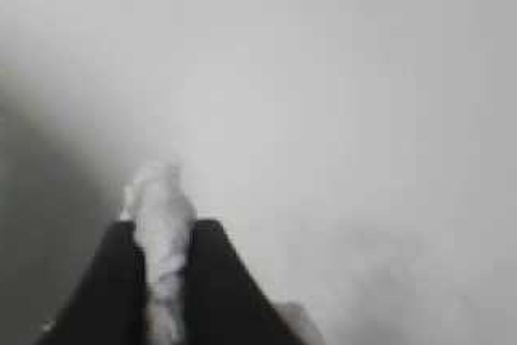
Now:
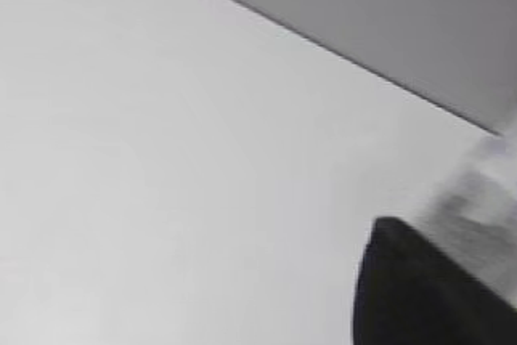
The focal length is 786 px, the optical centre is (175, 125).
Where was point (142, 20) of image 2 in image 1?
out of view
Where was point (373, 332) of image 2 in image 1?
on the gripper
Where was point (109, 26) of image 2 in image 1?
out of view
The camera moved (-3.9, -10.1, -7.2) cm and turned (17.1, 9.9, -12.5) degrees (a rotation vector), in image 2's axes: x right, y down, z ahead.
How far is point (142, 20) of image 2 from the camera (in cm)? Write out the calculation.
Match in image 1: out of view, so can't triangulate
Estimated depth ≈ 42.9 cm
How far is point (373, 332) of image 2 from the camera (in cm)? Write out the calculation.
Match in image 1: it moves with the camera, so can't triangulate
Estimated depth ≈ 11.5 cm
